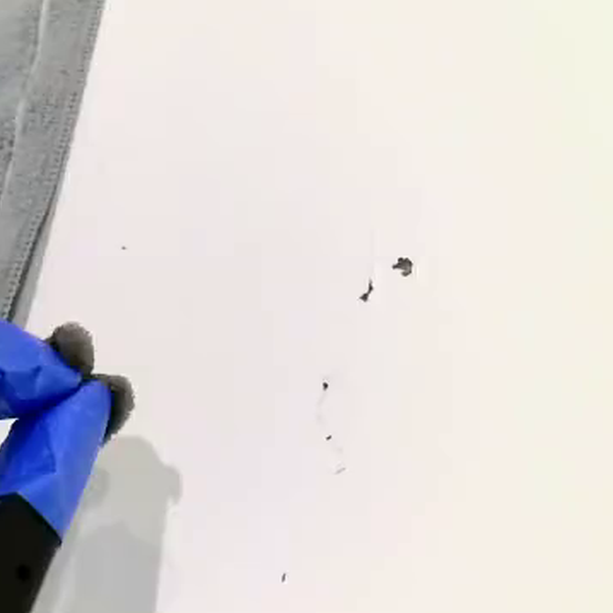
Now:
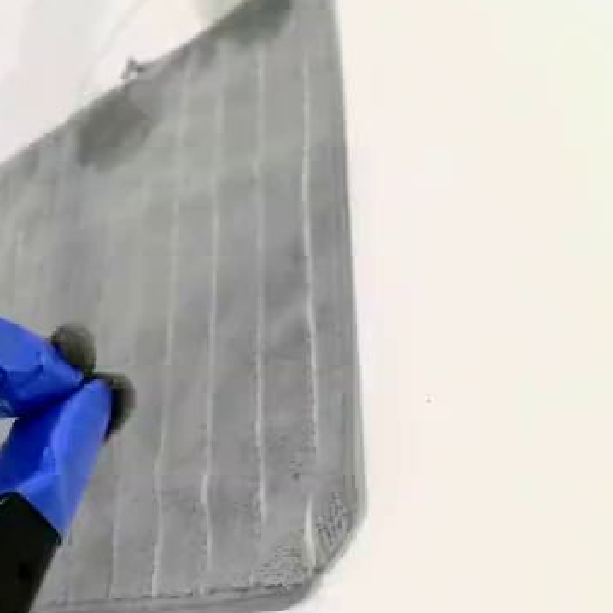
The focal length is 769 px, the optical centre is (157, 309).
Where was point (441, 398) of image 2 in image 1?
[140, 249]
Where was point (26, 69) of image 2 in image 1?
out of view
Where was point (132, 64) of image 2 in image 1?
out of view
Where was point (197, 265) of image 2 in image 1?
out of view
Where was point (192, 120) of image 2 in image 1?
out of view
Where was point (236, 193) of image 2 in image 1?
out of view
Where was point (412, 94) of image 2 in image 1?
out of view
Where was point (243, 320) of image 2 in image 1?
out of view
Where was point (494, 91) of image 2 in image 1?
out of view
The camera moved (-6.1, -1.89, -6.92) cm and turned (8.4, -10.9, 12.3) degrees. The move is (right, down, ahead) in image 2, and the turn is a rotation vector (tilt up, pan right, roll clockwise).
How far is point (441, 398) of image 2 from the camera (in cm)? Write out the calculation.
Same point in image 1: (140, 249)
Lens distortion: small
Without the rotation = (140, 249) rotated by (-8.4, 10.9, -12.3) degrees = (286, 351)
Parallax in x = 286 − 441 = -155 px
Pixels from centre = 286 − 157 = 129 px
Depth = (focal length × move right − pixels from centre × move ahead) ÷ parallax = (769 × (-6.1) − 129 × (-6.92)) ÷ (-155) = (-4690.9 − (-892.68)) ÷ (-155) = -3798.22 ÷ (-155) = 24.5 cm
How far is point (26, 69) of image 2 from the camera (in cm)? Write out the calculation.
Same point in image 1: out of view, so can't triangulate
Depth ≈ 50.1 cm
